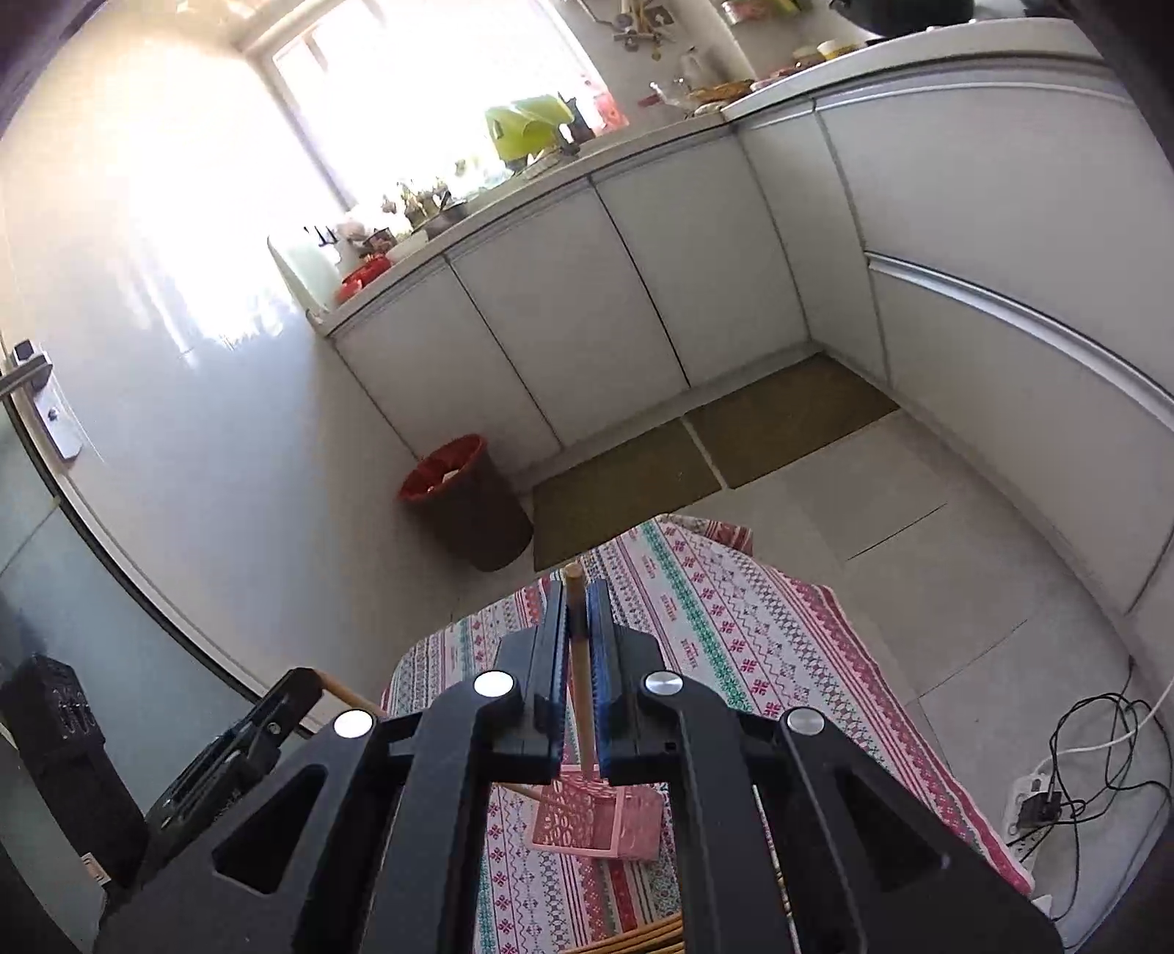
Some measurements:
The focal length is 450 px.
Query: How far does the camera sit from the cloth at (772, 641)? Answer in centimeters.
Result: Approximately 41.0 cm
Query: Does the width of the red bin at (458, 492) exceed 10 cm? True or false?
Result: True
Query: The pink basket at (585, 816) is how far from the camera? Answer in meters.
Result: Approximately 0.328 m
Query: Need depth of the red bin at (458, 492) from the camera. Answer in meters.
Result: Approximately 1.030 m
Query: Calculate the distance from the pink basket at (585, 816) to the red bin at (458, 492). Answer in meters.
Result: Approximately 0.809 m
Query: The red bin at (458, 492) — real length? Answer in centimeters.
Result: Approximately 36.5 cm
